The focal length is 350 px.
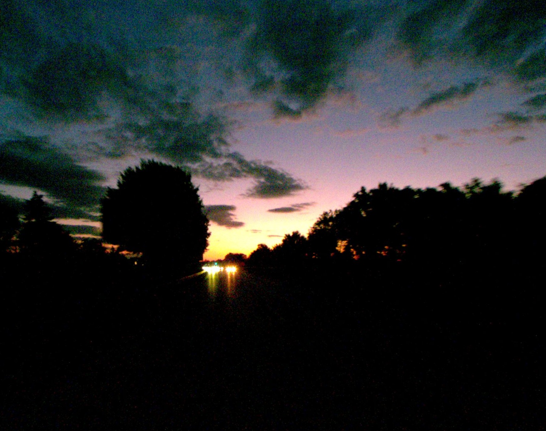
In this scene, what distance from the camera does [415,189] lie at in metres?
44.4

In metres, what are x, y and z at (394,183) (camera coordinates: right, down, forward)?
(17.00, -4.24, 54.86)

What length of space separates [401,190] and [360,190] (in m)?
10.4

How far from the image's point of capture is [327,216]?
66380 mm

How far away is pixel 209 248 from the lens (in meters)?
65.8

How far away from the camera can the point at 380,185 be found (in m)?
52.6

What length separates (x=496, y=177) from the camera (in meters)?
32.6

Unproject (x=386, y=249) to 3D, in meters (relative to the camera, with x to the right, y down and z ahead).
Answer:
(14.82, 4.78, 49.34)

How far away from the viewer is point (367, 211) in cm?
5119

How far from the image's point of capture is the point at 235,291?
20880 millimetres

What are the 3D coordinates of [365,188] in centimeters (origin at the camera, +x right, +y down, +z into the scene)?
(1297, -348, 5399)

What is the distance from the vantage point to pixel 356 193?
180ft

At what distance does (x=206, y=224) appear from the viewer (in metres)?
52.4

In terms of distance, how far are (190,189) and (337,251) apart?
3410 centimetres
